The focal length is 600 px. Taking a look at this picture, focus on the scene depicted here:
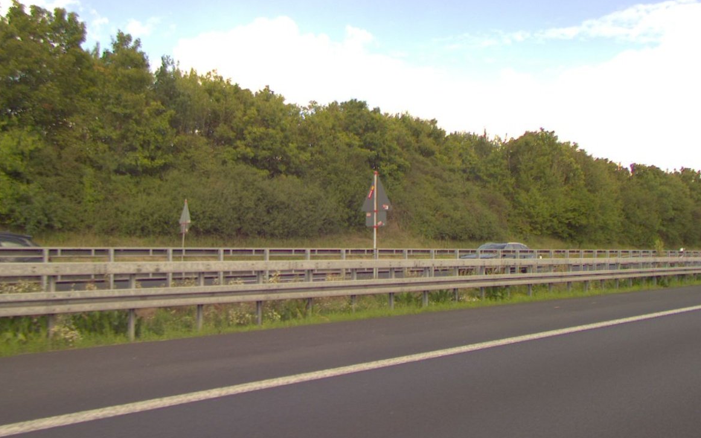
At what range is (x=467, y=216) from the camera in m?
53.3

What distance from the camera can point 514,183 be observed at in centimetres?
6469

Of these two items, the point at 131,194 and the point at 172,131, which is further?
the point at 172,131

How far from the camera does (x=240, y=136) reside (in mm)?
41945

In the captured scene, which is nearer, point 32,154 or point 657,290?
point 657,290

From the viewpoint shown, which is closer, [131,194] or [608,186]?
[131,194]

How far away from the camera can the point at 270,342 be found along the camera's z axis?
9.00m

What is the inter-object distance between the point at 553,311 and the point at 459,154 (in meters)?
50.8

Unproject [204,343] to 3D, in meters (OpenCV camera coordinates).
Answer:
(-2.18, 1.78, 8.70)

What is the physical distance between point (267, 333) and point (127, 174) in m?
26.2

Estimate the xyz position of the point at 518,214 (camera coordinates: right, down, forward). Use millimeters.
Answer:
(16774, -398, 62641)

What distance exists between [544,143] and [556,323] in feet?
198

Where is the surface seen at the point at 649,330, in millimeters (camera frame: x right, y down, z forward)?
(5387, 1950, 11383)

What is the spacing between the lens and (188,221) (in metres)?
28.3

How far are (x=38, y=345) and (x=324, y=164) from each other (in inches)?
1501

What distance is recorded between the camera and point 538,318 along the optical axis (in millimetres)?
12708

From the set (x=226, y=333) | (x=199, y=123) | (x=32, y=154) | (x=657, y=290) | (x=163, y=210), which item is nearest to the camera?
(x=226, y=333)

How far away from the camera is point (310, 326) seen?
35.1ft

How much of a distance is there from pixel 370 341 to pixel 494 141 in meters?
60.5

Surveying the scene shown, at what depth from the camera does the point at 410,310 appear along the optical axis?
13.7 meters

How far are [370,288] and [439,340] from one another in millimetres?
3878

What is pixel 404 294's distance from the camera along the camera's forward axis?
1633cm

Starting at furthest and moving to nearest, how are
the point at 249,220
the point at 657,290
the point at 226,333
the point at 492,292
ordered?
the point at 249,220
the point at 657,290
the point at 492,292
the point at 226,333
